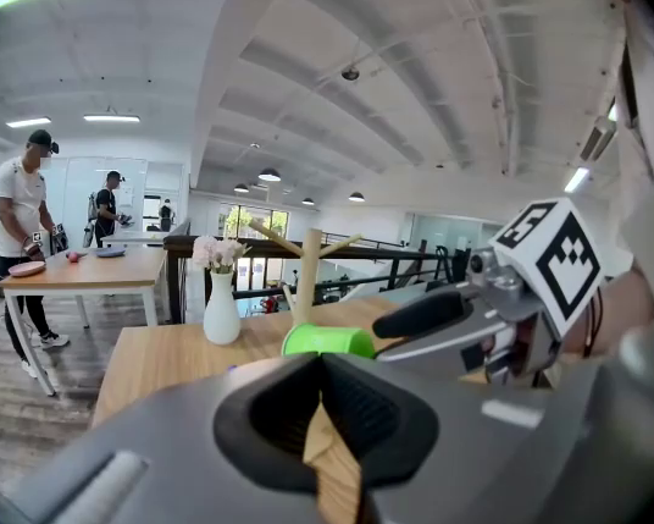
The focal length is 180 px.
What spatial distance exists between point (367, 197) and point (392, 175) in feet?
3.728

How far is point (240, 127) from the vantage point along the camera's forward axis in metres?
3.824

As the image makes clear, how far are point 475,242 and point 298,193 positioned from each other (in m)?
6.518

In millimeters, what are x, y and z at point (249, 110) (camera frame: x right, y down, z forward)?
(-1641, -3298, 3108)

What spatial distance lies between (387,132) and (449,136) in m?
1.449

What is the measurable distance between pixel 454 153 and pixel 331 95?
3152 millimetres

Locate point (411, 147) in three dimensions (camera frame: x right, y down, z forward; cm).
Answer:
(238.7, -317.9, 440.5)

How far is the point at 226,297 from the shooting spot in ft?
1.441

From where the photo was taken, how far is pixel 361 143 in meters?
4.665

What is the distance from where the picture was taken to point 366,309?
2.825ft

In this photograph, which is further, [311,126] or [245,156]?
[245,156]

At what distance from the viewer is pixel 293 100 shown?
3.000 metres

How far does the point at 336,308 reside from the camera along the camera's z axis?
82.7 centimetres

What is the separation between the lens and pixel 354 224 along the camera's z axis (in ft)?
21.951

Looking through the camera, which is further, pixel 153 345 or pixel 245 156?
pixel 245 156

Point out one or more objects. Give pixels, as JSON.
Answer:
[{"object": "green cup", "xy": [330, 340]}]

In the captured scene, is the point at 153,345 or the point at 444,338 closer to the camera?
the point at 444,338

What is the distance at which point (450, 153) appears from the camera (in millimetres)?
4061
